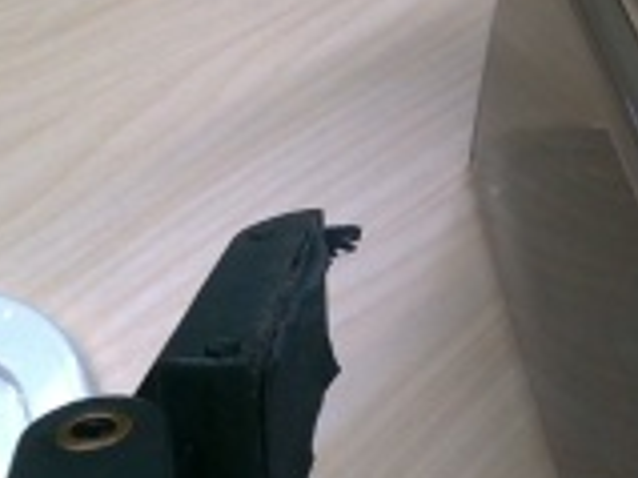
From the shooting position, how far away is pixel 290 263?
0.309 ft

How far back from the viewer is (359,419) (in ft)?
0.82

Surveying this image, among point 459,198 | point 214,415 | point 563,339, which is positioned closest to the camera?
point 214,415

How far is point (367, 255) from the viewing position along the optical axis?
0.931 feet

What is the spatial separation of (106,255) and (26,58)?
0.09 meters

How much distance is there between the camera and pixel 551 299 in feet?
0.79

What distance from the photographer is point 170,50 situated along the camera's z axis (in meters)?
0.33

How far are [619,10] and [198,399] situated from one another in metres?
0.13

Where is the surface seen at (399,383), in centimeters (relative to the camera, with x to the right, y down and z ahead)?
(2.5, 4.3, 25.8)

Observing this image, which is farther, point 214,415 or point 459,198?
point 459,198

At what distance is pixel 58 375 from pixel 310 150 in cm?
11.6

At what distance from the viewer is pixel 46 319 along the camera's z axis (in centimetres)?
25.0

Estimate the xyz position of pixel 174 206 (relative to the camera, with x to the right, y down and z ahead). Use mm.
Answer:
(-46, -10, 291)

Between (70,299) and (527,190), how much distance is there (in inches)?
5.48

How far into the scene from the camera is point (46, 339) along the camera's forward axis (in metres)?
0.25

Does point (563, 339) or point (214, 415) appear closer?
point (214, 415)

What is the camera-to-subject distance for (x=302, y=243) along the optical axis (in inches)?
3.88

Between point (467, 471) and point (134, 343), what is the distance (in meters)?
0.10

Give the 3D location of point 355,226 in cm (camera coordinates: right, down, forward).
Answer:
(1.3, -0.4, 29.0)

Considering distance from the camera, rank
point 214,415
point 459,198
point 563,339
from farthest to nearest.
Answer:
point 459,198 → point 563,339 → point 214,415

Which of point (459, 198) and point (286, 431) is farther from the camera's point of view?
point (459, 198)

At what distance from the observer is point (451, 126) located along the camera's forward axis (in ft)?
1.05

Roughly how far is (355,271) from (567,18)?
125mm
